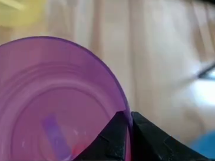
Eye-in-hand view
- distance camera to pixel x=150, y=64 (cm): 32.6
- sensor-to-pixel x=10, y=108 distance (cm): 14.7
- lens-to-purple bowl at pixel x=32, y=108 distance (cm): 14.8
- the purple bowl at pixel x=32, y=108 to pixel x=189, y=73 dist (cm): 28.7
